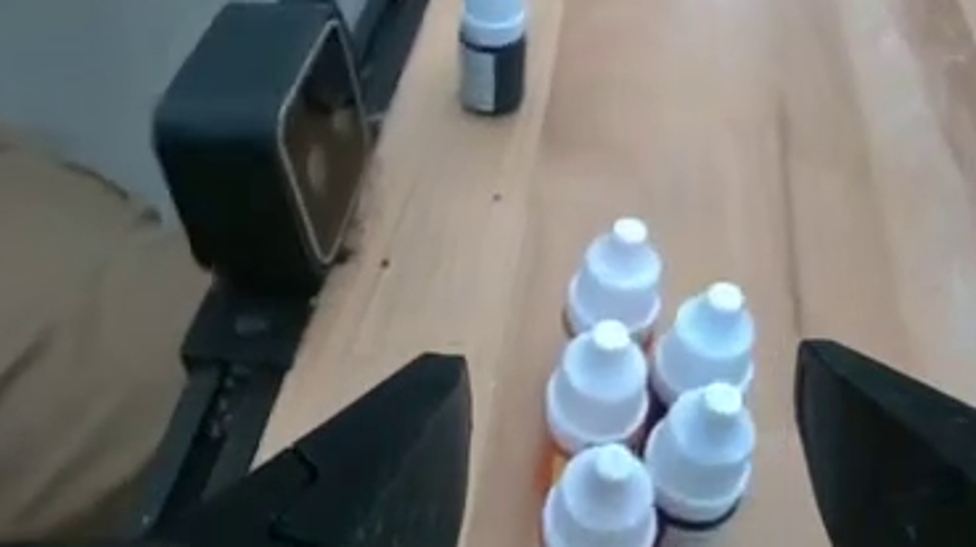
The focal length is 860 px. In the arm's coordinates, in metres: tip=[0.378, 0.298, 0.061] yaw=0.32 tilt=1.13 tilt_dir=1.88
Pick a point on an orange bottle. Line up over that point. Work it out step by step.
Orange bottle: pixel (599, 508)
Spot straight below the gripper: (623, 463)
Offset right in the picture ≈ -0.004 m
Offset up in the picture ≈ -0.005 m
Picture right, in the arm's axes = (cos(yaw), sin(yaw)) = (cos(0.32), sin(0.32)) = (0.949, 0.315)
Picture up, in the arm's axes = (-sin(yaw), cos(yaw)) = (-0.315, 0.949)
Move = offset right × picture right + offset up × picture up = -0.004 × (0.949, 0.315) + (-0.005) × (-0.315, 0.949) = (-0.002, -0.006) m
New position = tip + move = (0.378, 0.298) + (-0.002, -0.006) = (0.376, 0.292) m
Length of the move = √((-0.002)² + (-0.006)²) = 0.006 m
Lined up before moving (within 0.02 m)? 0.006 < 0.02, so yes
